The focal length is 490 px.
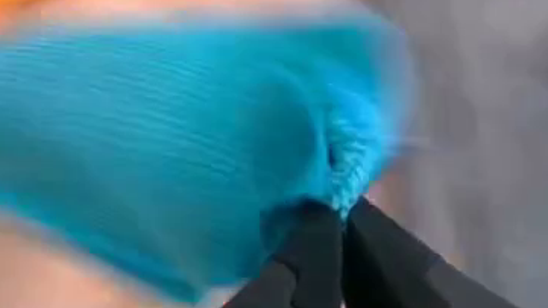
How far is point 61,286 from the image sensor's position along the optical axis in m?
0.341

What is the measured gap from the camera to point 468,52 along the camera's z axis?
7.100ft

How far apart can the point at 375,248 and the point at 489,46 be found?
245.3 centimetres

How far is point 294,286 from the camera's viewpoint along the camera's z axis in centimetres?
6.6

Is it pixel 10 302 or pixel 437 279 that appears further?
pixel 10 302

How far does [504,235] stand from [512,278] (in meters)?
0.168

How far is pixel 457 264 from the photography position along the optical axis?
71.58 inches

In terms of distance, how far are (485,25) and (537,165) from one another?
0.697m

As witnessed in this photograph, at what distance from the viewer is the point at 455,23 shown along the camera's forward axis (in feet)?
7.108

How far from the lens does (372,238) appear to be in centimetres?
8.3

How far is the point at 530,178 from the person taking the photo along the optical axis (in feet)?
7.215

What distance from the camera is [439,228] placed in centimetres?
180.8

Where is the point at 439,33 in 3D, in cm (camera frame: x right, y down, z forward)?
(71.3, -51.8, 208.3)

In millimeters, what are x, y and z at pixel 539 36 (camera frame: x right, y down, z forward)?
(1405, -619, 2536)

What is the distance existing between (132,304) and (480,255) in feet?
5.908

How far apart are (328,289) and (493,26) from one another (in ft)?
8.451

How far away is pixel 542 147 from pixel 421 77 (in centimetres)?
83.0

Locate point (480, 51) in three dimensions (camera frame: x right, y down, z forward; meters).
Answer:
(0.949, -0.475, 2.218)

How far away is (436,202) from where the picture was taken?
183.2cm
